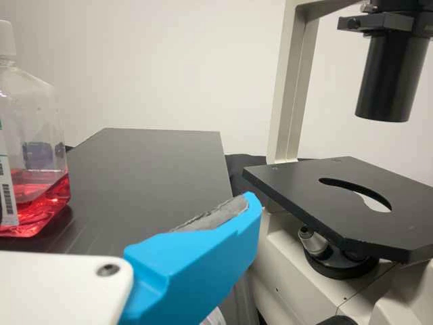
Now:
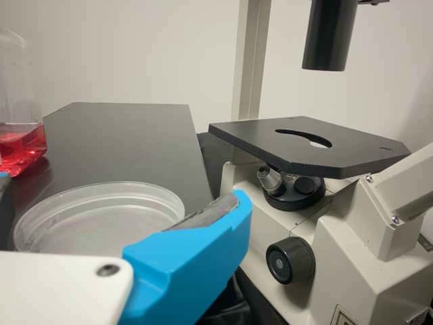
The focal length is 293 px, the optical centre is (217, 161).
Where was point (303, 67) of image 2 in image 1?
[356, 114]
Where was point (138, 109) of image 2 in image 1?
[168, 137]
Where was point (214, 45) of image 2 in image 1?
[249, 66]
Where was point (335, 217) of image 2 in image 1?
[396, 302]
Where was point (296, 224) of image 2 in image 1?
[345, 299]
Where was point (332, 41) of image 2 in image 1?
[396, 89]
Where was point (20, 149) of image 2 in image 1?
[41, 204]
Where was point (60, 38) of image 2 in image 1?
[97, 59]
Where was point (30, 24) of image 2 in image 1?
[69, 45]
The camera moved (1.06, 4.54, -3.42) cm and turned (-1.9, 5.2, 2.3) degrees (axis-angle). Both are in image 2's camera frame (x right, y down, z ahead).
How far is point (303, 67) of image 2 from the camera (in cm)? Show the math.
In image 1: (356, 114)
Lens distortion: small
Corrected for the turn = (356, 114) rotated by (1.9, -5.2, -2.3) degrees = (323, 101)
Disparity in y = 101 - 67 = 34 px
Pixels from centre = 101 - 161 = -60 px
Depth = (focal length * move down - pixels from centre * move ahead) / disparity = (293 * 4.54 - (-60) * (-3.42)) / 34 = (1330.22 - 205.2) / 34 = 1125.02 / 34 = 33.1 cm
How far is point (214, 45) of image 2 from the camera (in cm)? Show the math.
In image 1: (249, 66)
Lens distortion: small
Corrected for the turn = (249, 66) rotated by (1.9, -5.2, -2.3) degrees = (218, 55)
Disparity in y = 55 - 45 = 10 px
Pixels from centre = 55 - 161 = -106 px
Depth = (focal length * move down - pixels from centre * move ahead) / disparity = (293 * 4.54 - (-106) * (-3.42)) / 10 = (1330.22 - 362.52) / 10 = 967.7 / 10 = 96.8 cm
